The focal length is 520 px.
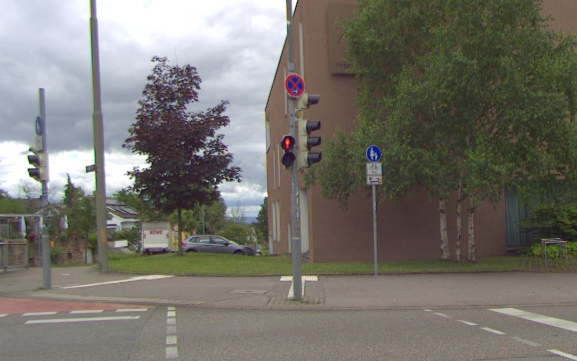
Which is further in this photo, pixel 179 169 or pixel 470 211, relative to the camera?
pixel 179 169

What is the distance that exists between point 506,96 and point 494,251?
25.9ft

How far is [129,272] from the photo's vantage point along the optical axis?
47.2 feet

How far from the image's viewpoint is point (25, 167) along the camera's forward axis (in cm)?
1172

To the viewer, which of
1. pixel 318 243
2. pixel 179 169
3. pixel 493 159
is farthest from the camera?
pixel 179 169

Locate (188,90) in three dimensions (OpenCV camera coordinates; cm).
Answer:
(-408, -353, 2230)

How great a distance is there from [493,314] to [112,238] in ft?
211

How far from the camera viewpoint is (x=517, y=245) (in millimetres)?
18566

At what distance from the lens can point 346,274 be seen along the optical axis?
12466 mm

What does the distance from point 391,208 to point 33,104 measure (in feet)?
40.0

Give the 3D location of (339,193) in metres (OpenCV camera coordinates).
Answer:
(1.62, 0.41, 16.47)

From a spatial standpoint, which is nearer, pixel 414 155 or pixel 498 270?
pixel 498 270

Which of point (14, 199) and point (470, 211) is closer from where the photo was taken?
point (470, 211)

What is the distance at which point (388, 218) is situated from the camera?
19222 mm

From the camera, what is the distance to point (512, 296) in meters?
9.29

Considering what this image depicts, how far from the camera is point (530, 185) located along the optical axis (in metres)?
13.6

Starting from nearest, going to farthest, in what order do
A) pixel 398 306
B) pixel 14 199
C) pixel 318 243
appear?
pixel 398 306 < pixel 318 243 < pixel 14 199

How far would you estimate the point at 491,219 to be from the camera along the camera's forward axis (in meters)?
19.6

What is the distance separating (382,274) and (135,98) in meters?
14.7

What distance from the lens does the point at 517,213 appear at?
19.4 metres

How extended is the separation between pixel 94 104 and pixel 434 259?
36.7ft

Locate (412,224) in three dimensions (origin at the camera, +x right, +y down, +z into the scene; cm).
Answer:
(464, 160, 1934)

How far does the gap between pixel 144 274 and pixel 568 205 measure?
14.2m
